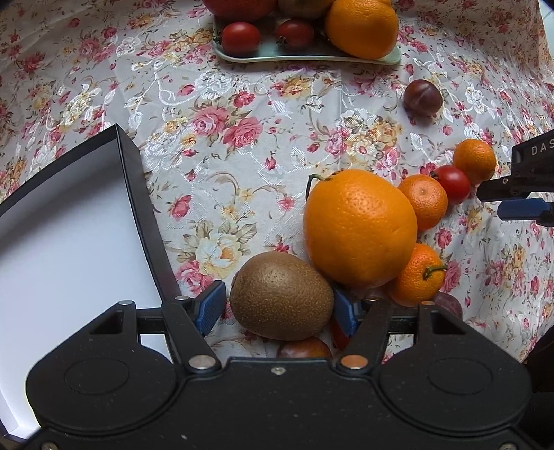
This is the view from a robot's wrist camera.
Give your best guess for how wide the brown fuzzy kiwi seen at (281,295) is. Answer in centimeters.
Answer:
5.6 cm
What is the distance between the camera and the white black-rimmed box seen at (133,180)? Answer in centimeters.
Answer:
13.6 cm
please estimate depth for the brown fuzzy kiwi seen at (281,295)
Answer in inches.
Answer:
4.9 in
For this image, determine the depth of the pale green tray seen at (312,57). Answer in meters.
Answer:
0.189 m
